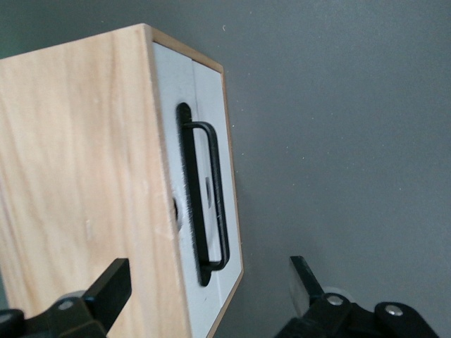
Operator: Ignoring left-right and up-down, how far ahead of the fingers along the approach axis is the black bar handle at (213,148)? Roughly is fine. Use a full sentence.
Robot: Along the gripper's pointing direction, the black bar handle at (213,148) lies ahead of the fingertips by 12 cm.
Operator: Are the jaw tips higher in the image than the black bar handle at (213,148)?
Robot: No.
